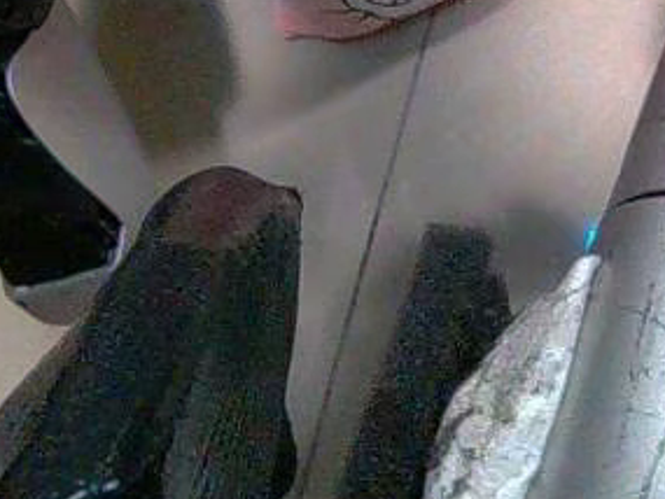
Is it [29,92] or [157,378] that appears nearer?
[157,378]

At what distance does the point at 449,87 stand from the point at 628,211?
427 millimetres

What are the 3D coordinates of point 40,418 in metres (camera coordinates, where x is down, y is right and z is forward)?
(0.011, -0.019, 0.069)

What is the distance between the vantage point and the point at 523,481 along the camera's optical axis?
105mm

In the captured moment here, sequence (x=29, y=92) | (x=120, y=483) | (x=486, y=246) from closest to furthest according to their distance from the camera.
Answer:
(x=120, y=483), (x=29, y=92), (x=486, y=246)

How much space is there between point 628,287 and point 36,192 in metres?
0.346

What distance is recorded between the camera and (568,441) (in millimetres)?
104

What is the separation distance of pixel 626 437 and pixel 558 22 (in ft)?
1.474

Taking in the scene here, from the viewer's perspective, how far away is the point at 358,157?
0.555 metres

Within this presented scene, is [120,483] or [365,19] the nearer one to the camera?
[120,483]

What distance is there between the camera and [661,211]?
115 mm

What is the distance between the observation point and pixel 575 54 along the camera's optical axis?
50.9 cm

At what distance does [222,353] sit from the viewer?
7.5 cm

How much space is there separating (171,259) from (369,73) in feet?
1.607

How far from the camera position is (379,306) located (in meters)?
0.546

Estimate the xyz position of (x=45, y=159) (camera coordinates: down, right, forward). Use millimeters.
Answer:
(-38, -116, 406)

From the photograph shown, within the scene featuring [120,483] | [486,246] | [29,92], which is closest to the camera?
[120,483]

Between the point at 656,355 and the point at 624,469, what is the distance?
13 millimetres

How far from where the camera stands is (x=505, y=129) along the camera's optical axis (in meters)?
0.523

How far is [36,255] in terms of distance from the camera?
429 millimetres

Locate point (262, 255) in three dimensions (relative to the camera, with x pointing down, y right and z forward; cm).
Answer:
(0.0, -0.6, 8.6)

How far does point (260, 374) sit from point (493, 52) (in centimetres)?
46.7
